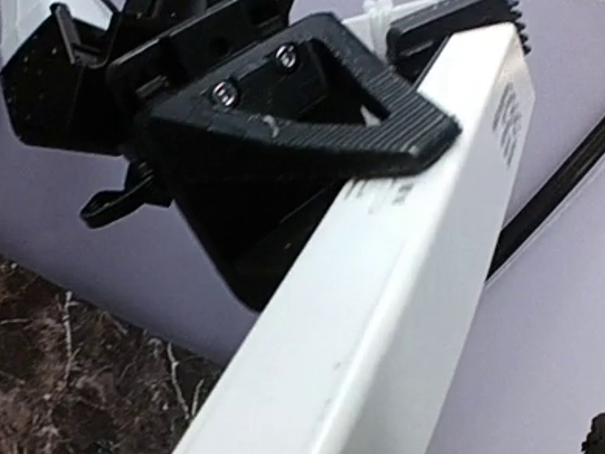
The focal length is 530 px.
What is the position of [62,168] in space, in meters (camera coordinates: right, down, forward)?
(-0.305, -0.072, 0.628)

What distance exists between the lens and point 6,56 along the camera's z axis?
0.860ft

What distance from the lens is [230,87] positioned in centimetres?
13.4

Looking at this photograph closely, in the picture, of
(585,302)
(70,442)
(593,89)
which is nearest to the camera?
(70,442)

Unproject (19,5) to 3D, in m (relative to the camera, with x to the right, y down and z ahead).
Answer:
(-0.169, -0.127, 0.264)

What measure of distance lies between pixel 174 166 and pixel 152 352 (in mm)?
612

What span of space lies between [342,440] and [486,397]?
0.758 m

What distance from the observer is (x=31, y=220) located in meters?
0.652

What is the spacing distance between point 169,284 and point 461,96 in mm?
685

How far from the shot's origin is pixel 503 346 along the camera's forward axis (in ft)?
2.492

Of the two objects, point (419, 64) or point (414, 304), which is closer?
point (414, 304)

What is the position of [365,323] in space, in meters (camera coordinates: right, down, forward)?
(0.009, 0.014, 0.075)

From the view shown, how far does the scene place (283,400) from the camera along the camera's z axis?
0.070 metres

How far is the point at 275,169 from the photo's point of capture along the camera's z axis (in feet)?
0.382

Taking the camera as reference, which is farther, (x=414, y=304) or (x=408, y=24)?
(x=408, y=24)

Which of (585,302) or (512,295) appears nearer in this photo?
(585,302)

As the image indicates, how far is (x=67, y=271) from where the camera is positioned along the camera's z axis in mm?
703

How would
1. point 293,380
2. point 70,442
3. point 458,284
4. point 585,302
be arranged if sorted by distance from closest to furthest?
point 293,380, point 458,284, point 70,442, point 585,302

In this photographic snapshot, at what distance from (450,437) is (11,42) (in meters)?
0.751

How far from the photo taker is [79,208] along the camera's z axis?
660 mm

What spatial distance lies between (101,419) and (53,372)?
0.075m

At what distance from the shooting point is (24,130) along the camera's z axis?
0.253 metres

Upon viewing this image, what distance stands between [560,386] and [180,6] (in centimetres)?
66.7
